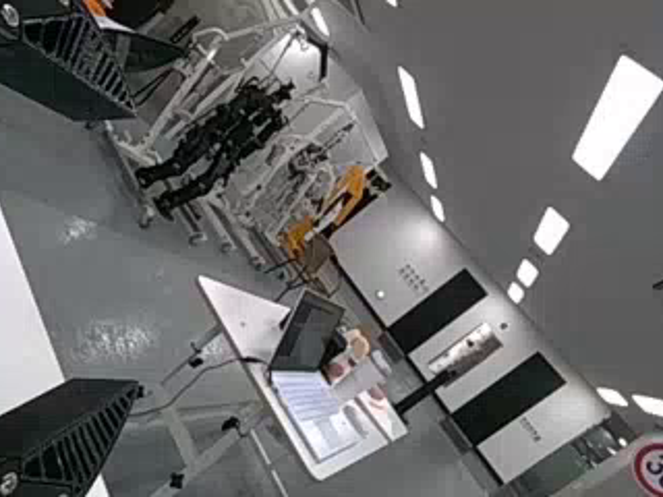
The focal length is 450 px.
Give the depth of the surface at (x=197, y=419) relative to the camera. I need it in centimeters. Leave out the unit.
205.4
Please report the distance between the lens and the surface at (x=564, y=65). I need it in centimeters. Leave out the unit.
295.7
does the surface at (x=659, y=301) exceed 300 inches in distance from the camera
No
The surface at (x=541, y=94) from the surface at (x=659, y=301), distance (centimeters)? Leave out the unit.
219.8
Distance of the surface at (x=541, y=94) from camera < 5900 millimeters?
Yes
